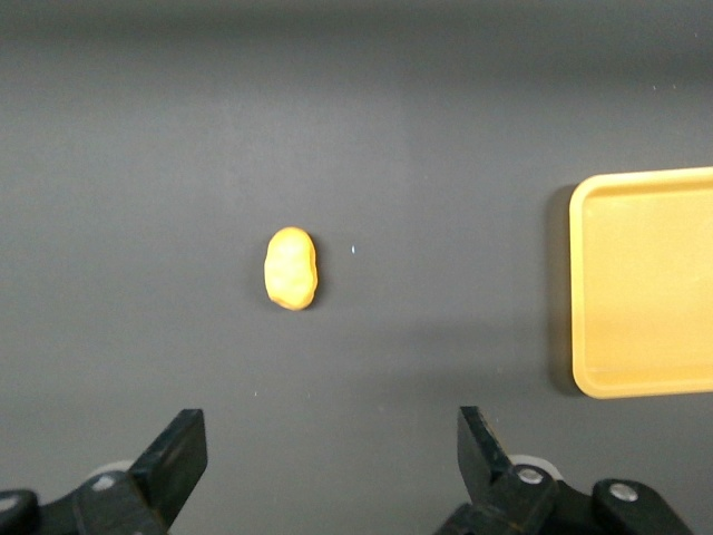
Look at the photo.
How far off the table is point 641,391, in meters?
0.027 m
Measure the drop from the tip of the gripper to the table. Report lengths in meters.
0.367 m
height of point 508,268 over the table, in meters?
0.000 m
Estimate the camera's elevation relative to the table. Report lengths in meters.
0.525 m
